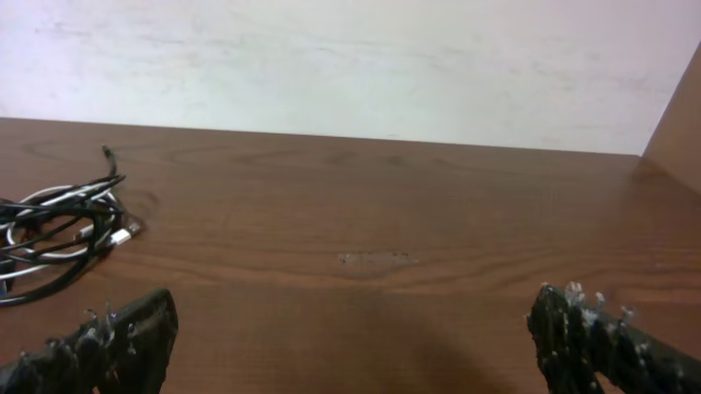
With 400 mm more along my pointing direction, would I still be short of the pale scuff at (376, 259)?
No.

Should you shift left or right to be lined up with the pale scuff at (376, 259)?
Right.

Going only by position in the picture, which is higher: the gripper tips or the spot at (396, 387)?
The gripper tips.

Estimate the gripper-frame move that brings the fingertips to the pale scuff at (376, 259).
28 mm right, 140 mm down and 233 mm forward.

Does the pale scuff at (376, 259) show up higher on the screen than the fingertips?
Yes.

